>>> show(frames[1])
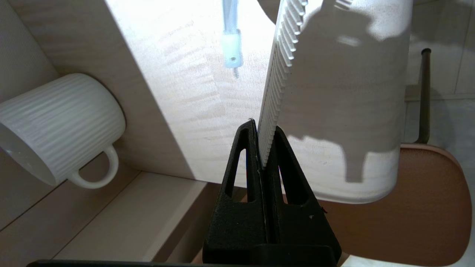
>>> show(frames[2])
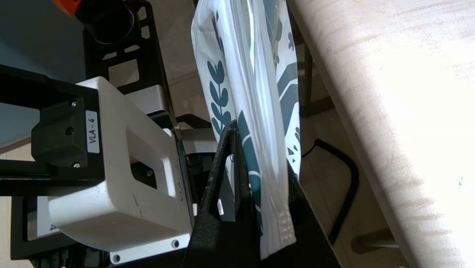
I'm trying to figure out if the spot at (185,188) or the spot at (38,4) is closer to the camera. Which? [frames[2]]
That would be the spot at (185,188).
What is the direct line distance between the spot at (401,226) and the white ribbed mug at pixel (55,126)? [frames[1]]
Estimated: 69.9 cm.
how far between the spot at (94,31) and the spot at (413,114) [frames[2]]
About 54.7 cm, straight-line.
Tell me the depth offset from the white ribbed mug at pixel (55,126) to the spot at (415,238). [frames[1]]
My estimate is 35.5 cm.
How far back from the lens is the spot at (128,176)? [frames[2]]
It's 29.7 cm away.
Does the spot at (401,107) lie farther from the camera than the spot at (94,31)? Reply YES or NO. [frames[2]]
NO
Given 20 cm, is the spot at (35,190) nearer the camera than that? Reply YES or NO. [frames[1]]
NO
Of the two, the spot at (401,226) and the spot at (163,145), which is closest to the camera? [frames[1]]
The closer one is the spot at (163,145).
